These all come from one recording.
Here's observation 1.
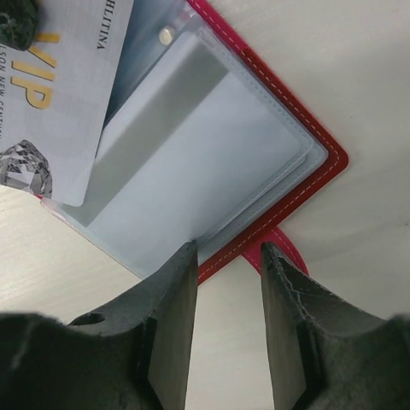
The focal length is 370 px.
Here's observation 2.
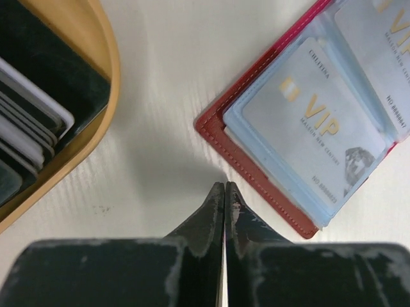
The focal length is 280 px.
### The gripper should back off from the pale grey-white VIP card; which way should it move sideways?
left

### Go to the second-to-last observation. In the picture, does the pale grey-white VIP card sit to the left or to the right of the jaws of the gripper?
left

